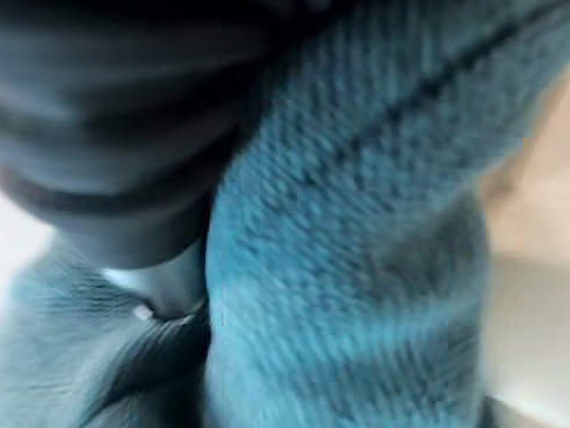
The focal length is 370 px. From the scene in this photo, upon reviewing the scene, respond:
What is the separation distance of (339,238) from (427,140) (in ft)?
0.065

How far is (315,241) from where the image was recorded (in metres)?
0.063

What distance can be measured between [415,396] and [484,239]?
32 mm

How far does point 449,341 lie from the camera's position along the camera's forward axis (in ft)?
0.227

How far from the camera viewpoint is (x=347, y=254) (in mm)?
62

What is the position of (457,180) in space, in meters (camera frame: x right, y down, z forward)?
(0.026, -0.005, 0.058)

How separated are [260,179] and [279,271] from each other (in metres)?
0.016

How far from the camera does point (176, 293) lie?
0.244ft

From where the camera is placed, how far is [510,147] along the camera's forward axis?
2.31 inches

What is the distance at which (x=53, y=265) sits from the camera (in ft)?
0.276

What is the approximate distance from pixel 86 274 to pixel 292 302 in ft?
0.156

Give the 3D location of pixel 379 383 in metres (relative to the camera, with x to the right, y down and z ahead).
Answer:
(0.018, 0.032, 0.067)

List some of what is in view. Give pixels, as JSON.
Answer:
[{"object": "cushion", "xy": [356, 279]}]

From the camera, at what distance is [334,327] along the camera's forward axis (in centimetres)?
6.5

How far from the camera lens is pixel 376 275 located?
63 millimetres
